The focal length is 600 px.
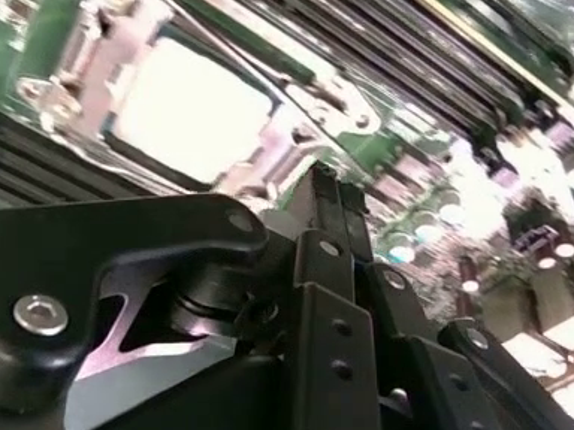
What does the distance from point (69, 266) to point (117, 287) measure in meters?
0.01

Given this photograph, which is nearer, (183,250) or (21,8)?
(183,250)

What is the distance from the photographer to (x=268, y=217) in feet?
0.43

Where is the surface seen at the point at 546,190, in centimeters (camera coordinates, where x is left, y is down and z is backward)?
(-8.8, -0.8, -20.3)

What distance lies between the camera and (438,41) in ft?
0.56

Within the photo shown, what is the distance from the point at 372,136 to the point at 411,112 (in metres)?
0.01

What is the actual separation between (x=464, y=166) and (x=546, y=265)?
49 millimetres

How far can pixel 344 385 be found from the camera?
0.254ft

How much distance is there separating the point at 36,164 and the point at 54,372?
0.536ft

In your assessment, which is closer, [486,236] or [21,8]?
[21,8]

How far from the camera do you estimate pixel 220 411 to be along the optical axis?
0.07m

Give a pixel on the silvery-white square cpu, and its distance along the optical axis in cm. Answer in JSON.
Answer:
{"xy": [189, 112], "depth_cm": 18.6}

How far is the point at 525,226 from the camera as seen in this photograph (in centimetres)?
20.6

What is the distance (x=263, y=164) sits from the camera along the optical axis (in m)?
0.20

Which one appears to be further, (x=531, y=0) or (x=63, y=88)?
(x=63, y=88)

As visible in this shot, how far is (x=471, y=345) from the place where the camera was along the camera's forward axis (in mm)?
113

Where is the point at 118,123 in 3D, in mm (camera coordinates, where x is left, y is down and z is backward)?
(54, -30, -193)

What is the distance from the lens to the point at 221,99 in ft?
0.60
